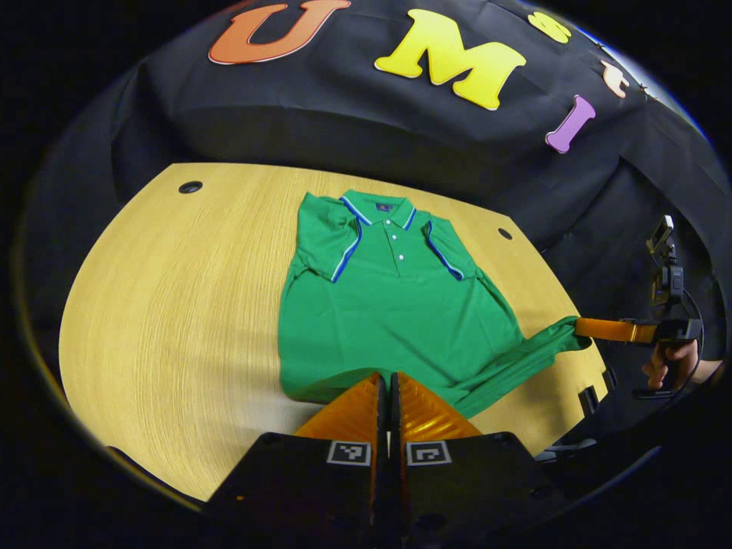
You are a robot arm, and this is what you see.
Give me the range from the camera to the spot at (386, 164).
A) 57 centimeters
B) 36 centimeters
A

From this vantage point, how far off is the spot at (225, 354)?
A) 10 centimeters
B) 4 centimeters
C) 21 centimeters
C

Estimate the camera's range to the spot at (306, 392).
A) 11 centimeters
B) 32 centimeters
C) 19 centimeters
C

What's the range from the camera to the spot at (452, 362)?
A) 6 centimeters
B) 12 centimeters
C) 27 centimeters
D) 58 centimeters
C

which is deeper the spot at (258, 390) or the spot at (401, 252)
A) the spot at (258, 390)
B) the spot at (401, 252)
B

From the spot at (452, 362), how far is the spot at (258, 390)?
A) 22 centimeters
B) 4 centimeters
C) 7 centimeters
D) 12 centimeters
A

